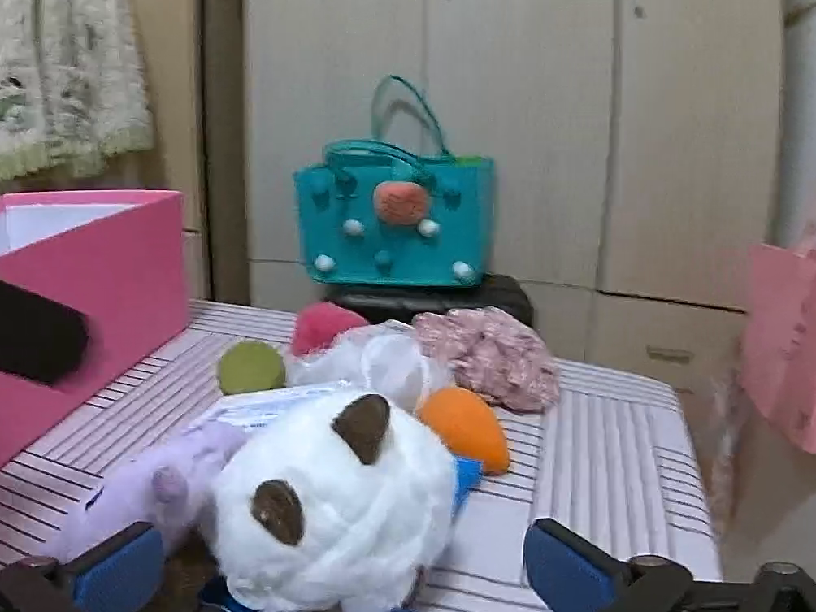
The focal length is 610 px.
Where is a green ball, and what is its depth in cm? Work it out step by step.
Pixel: (249, 366)
Opposite edges: (217, 370), (283, 361)
Apparent size = sqrt((283 - 217)^2 + (370 - 361)^2) = 67 px
Real size: about 3.7 cm
Distance from the camera = focal length * real size / apparent size = 610 * 3.7 / 67 = 33.7 cm
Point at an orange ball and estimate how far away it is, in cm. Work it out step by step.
Pixel: (457, 413)
Opposite edges: (434, 392), (508, 466)
Apparent size = sqrt((508 - 434)^2 + (466 - 392)^2) = 105 px
Real size: about 5.2 cm
Distance from the camera = focal length * real size / apparent size = 610 * 5.2 / 105 = 30.2 cm
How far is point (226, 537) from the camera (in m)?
0.176
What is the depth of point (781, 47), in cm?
76.9
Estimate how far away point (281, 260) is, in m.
1.203
